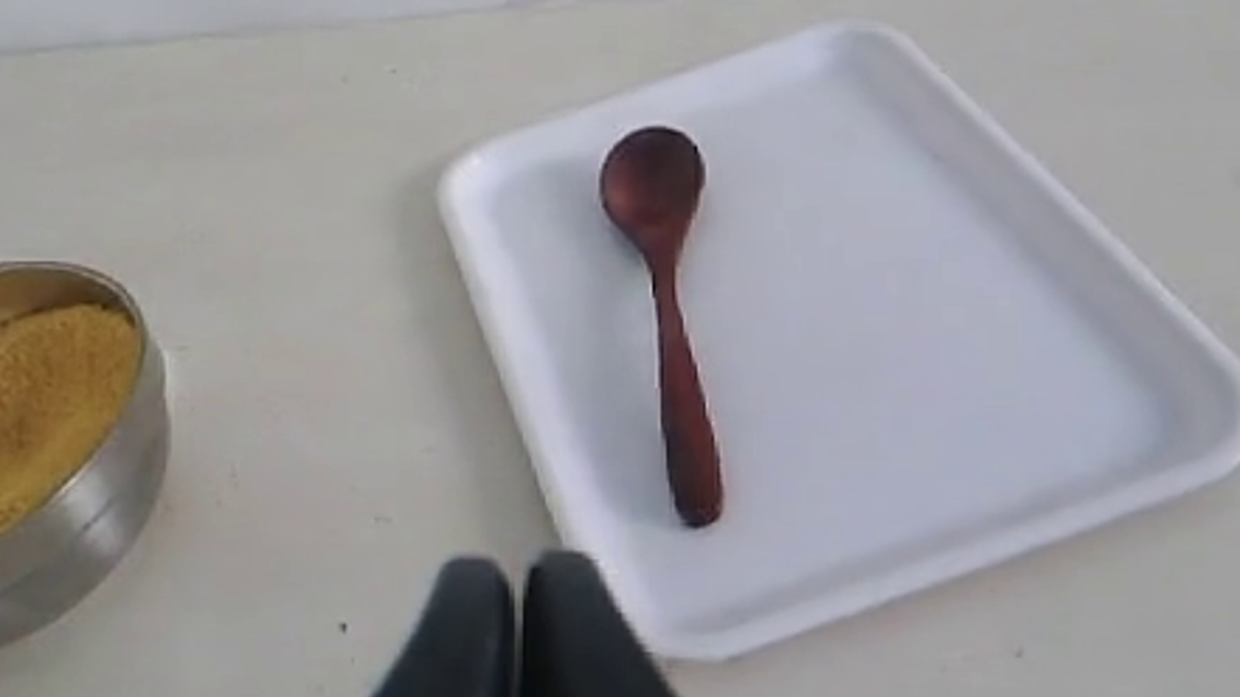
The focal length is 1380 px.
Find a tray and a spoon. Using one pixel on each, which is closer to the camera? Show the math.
Tray: at (954, 383), depth ≈ 43.2 cm
Spoon: at (653, 175), depth ≈ 52.4 cm
Compare the depths: 43.2 < 52.4
Closer to the camera: tray
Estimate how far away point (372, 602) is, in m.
0.419
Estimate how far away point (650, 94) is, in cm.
57.5
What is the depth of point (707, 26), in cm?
62.2
